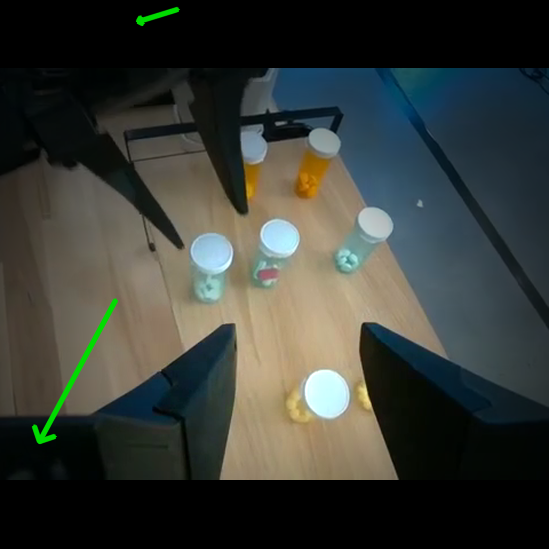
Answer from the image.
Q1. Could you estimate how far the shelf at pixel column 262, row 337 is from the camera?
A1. 27.7 cm

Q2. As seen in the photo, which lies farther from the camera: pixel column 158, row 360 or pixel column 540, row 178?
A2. Pixel column 540, row 178

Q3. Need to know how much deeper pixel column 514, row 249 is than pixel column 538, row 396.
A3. 33.7 cm

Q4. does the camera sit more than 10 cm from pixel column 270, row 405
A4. Yes

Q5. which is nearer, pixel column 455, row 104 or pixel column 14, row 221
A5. Pixel column 14, row 221

